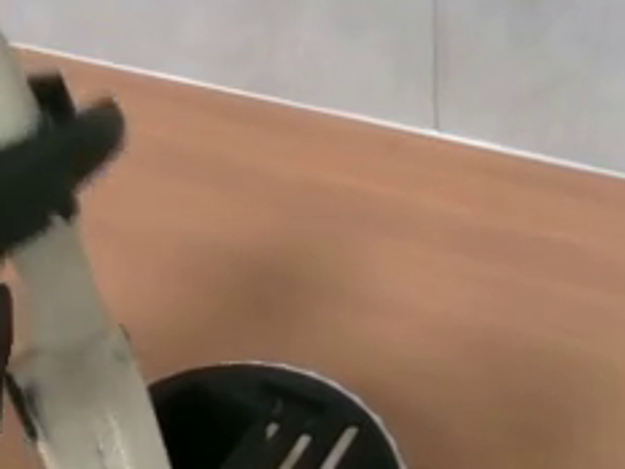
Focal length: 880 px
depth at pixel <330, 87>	35.0 inches
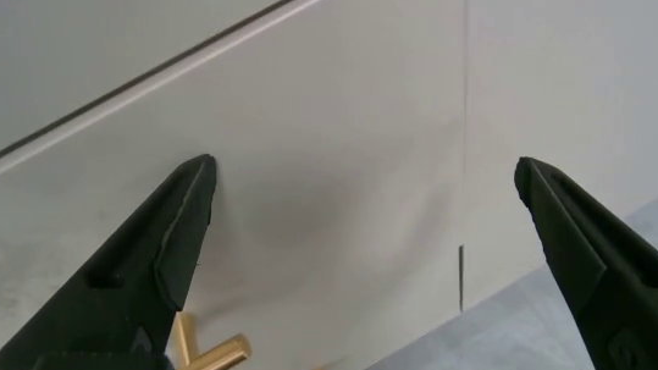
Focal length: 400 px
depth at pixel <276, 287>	9.8 inches
